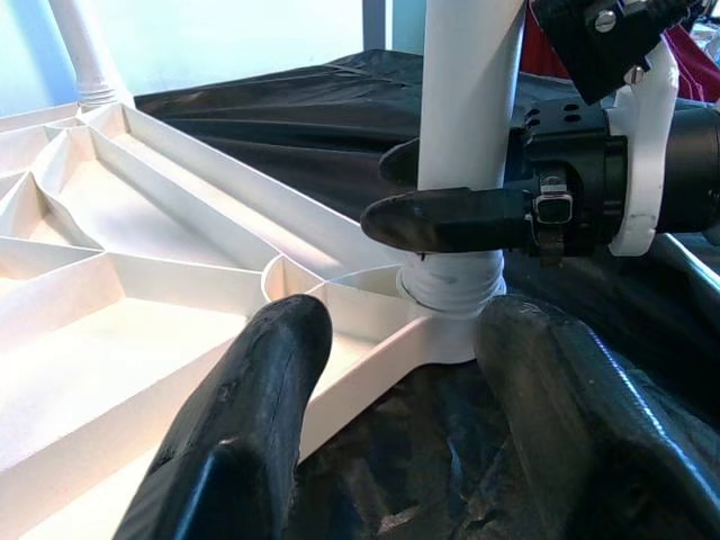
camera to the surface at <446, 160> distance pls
181 mm.

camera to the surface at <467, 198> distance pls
173 mm.

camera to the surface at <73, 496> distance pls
158 mm.

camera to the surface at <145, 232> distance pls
302 mm.

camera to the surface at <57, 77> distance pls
495 mm.

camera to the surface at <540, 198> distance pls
163 mm.

